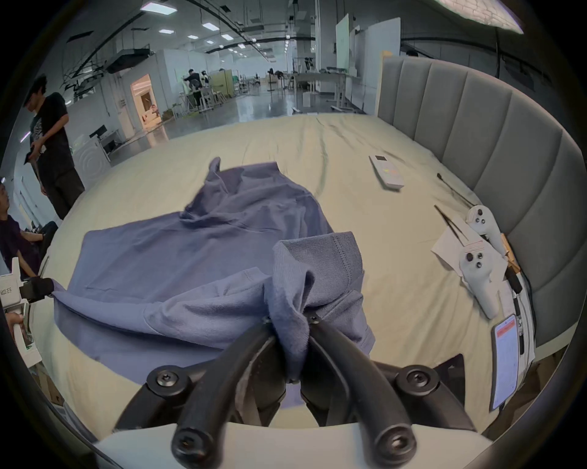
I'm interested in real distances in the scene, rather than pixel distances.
So how far is the spot at pixel (x=422, y=176) from the spot at pixel (x=216, y=143)? ~641 millimeters
camera to the spot at pixel (x=245, y=141) distance pls Approximately 495 millimeters.
Please determine how far apart the spot at pixel (x=245, y=141) and the spot at pixel (x=196, y=151) are. They're about 176 millimeters apart.
